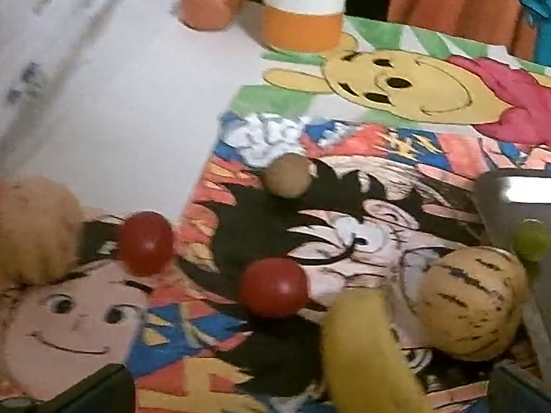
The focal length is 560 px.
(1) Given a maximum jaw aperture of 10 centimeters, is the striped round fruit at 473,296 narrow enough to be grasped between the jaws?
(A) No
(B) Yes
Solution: (B)
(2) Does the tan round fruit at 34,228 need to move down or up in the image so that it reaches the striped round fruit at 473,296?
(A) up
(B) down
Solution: (B)
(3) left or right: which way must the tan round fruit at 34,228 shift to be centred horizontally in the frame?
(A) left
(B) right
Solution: (B)
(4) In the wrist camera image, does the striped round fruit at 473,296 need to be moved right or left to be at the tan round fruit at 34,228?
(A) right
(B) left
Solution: (B)
